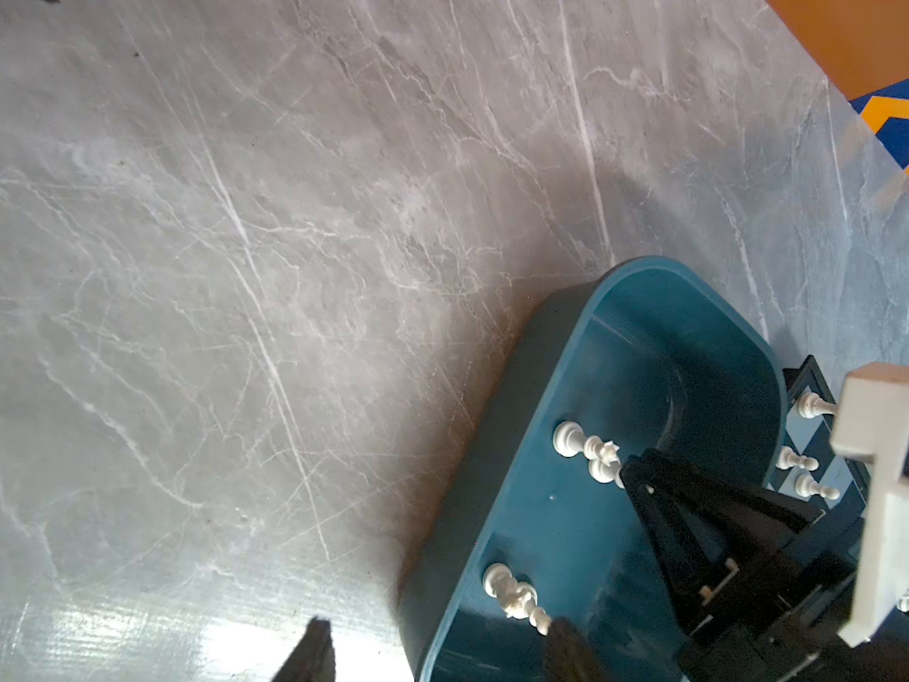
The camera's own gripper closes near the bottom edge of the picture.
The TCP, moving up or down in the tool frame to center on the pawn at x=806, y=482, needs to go 131 mm down.
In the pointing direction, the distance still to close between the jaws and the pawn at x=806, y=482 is 217 mm.
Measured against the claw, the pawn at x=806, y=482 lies right.
